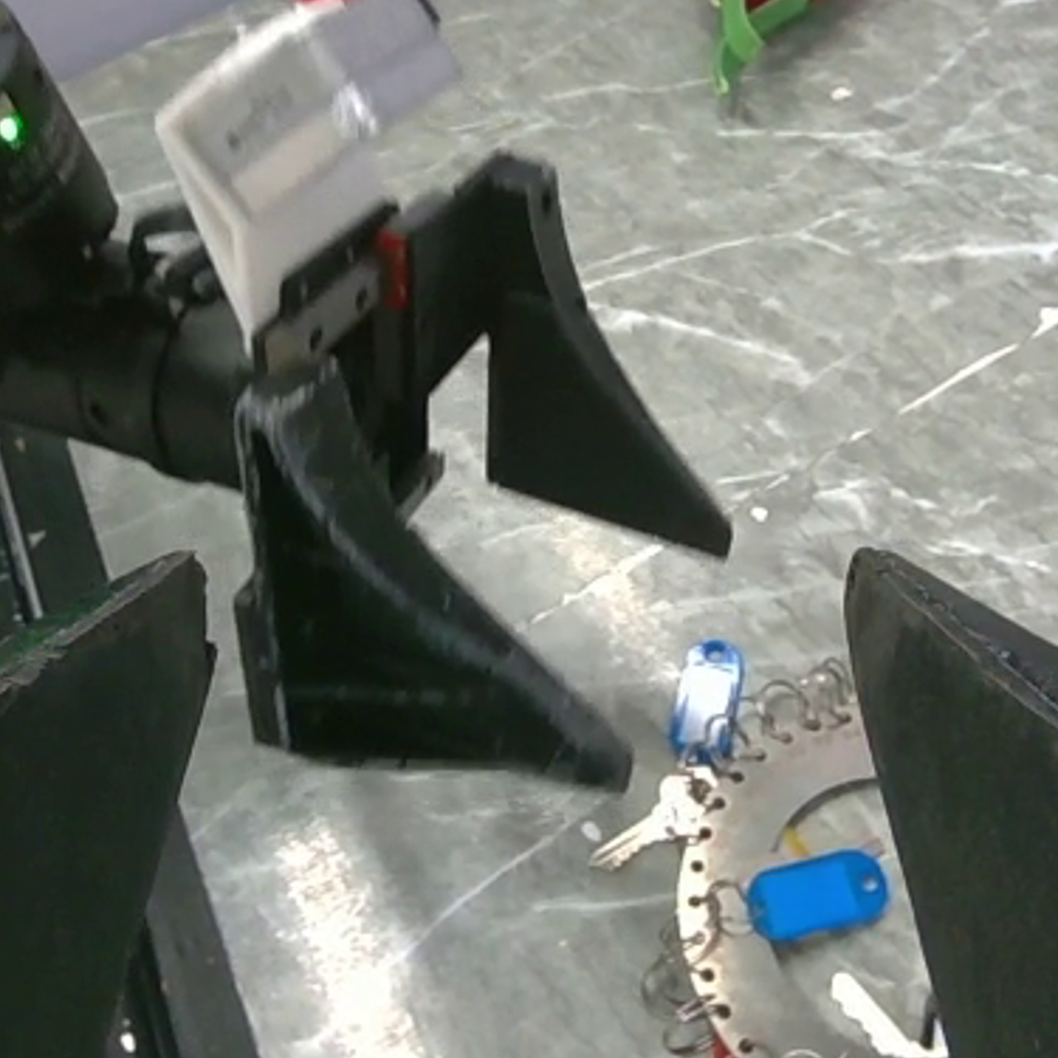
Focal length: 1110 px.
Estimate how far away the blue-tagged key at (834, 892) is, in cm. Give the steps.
Actual size ≈ 4.7 cm
Endpoints: (752, 911), (887, 881)
Apparent size = √((887 - 752)² + (911 - 881)²) = 138 px
Distance from the camera = focal length · actual size / apparent size = 1110 · 4.7 / 138 = 37.8 cm
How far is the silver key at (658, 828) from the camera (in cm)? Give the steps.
Actual size ≈ 4.3 cm
Endpoints: (623, 865), (709, 776)
Apparent size = √((709 - 623)² + (865 - 776)²) = 124 px
Distance from the camera = focal length · actual size / apparent size = 1110 · 4.3 / 124 = 38.5 cm
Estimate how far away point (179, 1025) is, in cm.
38.2
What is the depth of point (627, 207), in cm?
56.3
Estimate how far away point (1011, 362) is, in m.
0.47
